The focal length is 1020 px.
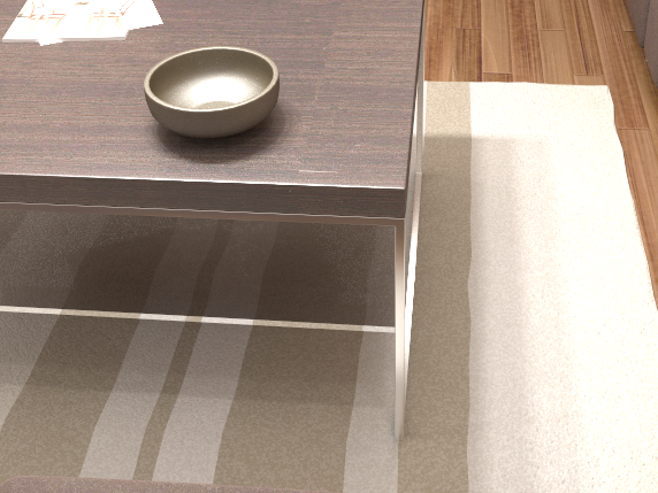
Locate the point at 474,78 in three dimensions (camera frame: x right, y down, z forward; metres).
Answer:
(0.42, -0.48, 2.90)

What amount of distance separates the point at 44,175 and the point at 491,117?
1449mm

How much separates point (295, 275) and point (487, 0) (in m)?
1.81

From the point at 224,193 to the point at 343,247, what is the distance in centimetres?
38

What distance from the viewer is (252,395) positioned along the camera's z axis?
195 centimetres

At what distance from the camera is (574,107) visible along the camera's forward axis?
2731 millimetres

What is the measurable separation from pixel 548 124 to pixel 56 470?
1.53 meters

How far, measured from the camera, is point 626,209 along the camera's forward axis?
7.77 ft

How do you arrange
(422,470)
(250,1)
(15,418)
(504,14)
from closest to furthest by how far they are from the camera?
(422,470) < (15,418) < (250,1) < (504,14)

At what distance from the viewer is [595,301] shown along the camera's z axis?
2.12m

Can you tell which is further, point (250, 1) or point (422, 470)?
point (250, 1)

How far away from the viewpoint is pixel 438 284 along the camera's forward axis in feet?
7.18

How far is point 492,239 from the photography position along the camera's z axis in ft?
7.55

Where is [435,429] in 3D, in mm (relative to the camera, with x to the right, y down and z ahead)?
(192, 329, 1871)

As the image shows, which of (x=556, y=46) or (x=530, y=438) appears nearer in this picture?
(x=530, y=438)

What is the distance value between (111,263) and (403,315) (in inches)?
21.9

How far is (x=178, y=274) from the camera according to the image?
1830 mm

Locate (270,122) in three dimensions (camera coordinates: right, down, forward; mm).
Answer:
(-96, -205, 1674)

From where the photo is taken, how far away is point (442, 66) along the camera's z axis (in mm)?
2964

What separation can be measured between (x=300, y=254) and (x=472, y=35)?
1501 mm

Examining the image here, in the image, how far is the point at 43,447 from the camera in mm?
1872

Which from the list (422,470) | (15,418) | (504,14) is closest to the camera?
(422,470)

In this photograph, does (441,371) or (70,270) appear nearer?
(70,270)
